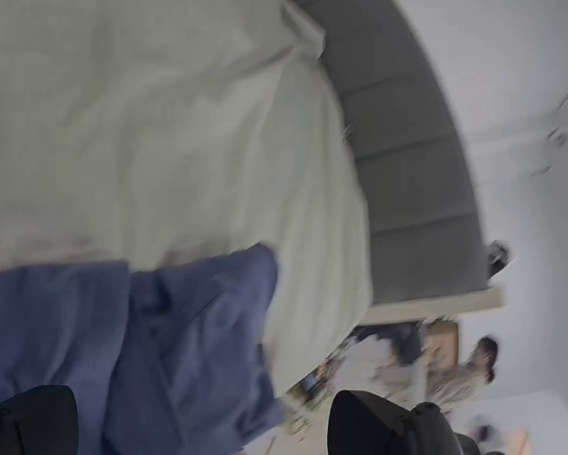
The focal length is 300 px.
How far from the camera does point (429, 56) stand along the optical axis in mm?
598

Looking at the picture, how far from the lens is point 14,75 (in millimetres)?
129

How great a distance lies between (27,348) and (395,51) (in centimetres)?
81.2

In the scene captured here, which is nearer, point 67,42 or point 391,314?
point 67,42

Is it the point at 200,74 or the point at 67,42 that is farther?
the point at 200,74

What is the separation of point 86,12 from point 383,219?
622mm

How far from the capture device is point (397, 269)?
0.631m

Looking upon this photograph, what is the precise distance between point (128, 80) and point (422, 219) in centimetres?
59.0

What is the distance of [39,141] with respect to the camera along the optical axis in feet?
0.486

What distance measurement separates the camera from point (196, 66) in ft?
1.042

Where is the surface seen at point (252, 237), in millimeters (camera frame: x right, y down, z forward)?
(-37, 12, 355)

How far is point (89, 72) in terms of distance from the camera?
0.188 metres

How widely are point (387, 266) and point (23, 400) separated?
0.661m

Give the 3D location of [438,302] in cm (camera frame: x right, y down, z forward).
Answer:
(35.0, 15.1, 60.4)

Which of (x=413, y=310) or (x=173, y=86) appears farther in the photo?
(x=413, y=310)

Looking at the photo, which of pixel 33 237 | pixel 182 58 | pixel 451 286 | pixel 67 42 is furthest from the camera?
pixel 451 286

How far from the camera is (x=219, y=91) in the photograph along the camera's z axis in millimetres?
349

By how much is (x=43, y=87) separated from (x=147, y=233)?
0.478 feet

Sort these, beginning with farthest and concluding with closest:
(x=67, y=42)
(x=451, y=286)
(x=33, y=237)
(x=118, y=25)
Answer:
(x=451, y=286) > (x=118, y=25) > (x=67, y=42) > (x=33, y=237)

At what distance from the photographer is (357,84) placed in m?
0.652

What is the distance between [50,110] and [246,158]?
246 mm

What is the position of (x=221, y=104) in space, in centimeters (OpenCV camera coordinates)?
(-7.1, -15.4, 34.6)

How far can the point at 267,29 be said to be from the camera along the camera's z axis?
55.5cm
